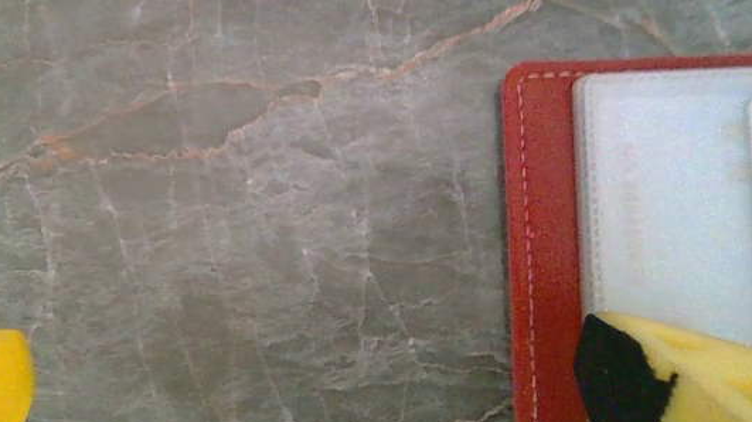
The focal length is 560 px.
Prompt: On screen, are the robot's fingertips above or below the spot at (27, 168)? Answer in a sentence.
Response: In the photo, the robot's fingertips are below the spot at (27, 168).

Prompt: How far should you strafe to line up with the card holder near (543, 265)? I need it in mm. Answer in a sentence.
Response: The arm's lateral step to align the jaws with the card holder near (543, 265) is 50 millimeters to the right.

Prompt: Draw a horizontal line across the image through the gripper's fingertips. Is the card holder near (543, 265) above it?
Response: Yes.

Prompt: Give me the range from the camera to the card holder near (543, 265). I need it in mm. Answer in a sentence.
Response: From the lens, the card holder near (543, 265) is about 116 millimeters away.

